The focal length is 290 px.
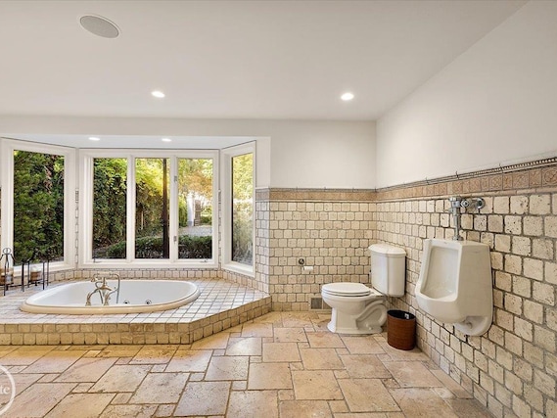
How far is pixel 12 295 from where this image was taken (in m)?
3.37

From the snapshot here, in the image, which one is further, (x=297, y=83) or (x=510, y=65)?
(x=297, y=83)

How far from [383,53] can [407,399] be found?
8.22 feet

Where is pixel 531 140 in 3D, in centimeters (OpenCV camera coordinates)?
(142, -39, 165)

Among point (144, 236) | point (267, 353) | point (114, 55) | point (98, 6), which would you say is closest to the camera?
point (98, 6)

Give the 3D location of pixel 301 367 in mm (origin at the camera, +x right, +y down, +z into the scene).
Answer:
(185, 1324, 2398)

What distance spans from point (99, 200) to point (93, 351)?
2.49 metres

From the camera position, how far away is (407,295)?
9.79ft

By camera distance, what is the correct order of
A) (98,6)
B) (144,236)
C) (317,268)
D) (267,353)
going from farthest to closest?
(144,236), (317,268), (267,353), (98,6)

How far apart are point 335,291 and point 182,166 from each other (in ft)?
9.54

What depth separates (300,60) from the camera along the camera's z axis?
7.28 feet

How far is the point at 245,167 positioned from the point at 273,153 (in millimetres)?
650

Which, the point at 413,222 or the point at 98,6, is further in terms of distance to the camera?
the point at 413,222

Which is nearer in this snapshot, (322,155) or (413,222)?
(413,222)

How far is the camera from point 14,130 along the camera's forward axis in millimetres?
3353

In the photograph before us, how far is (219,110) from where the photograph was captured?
325 cm

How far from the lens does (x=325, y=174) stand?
12.1 ft

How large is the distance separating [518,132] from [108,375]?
3.32m

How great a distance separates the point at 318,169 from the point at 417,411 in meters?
2.58

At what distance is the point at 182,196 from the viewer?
439cm

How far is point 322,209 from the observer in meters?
3.66

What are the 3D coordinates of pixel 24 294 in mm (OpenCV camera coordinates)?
(-3100, 1040, 3431)

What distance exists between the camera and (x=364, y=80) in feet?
8.51
